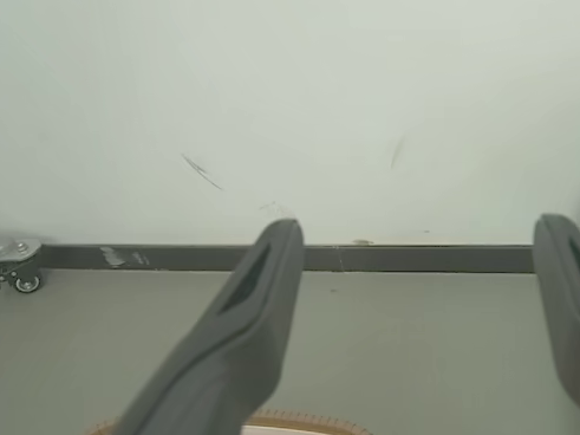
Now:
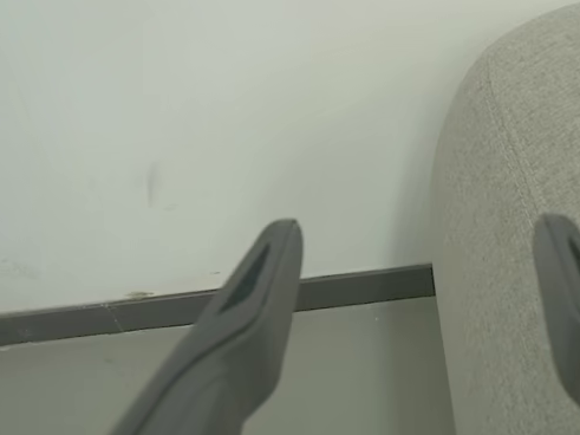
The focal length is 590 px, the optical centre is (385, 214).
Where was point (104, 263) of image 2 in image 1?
[344, 212]
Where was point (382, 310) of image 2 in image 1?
hidden
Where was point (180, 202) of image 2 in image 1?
[415, 169]
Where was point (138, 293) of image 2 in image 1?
[363, 241]
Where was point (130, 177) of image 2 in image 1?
[384, 146]
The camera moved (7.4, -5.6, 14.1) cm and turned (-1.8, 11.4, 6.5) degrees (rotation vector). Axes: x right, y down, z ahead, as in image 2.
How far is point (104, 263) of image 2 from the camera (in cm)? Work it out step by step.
In image 1: (344, 212)
Lens distortion: small
Corrected for the turn = (344, 212) rotated by (1.8, -11.4, -6.5) degrees = (222, 205)
Parallax in x = 222 - 104 = 118 px
Pixels from centre = 222 - 385 = -163 px
Depth = (focal length · move right - pixels from centre · move ahead) / parallax = (590 · 7.4 - (-163) · 14.1) / 118 = (4366 - (-2298.3)) / 118 = 6664.3 / 118 = 56.5 cm
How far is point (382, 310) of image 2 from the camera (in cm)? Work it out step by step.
In image 1: hidden, so can't triangulate
Estimated depth ≈ 59.9 cm
